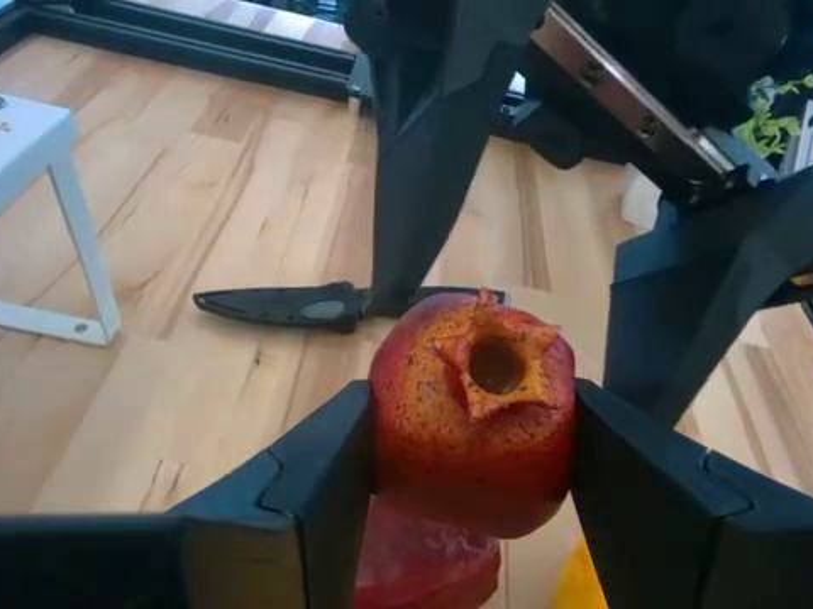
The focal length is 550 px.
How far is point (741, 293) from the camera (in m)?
0.123
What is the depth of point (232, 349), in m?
0.318
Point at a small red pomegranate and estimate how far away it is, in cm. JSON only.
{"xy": [473, 373], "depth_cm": 9.7}
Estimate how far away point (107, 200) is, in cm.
38.1
